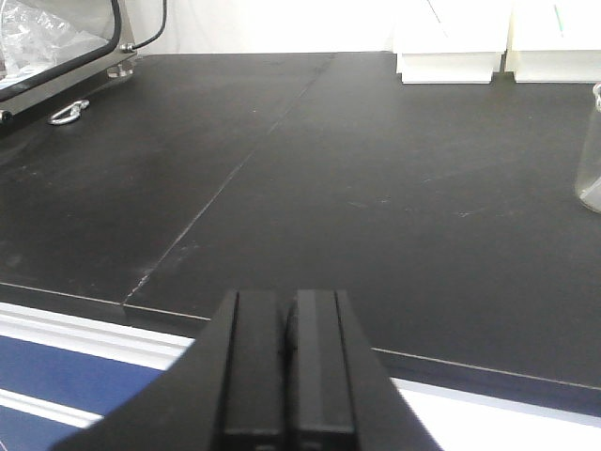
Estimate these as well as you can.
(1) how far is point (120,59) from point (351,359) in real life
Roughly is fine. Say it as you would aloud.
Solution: one hundred centimetres
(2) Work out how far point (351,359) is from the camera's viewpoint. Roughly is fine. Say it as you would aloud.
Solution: nine centimetres
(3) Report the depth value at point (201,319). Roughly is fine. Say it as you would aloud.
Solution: thirty-four centimetres
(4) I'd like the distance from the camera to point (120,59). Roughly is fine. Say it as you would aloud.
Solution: ninety-six centimetres
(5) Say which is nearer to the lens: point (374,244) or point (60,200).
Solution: point (374,244)
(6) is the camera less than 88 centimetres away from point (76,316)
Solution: yes
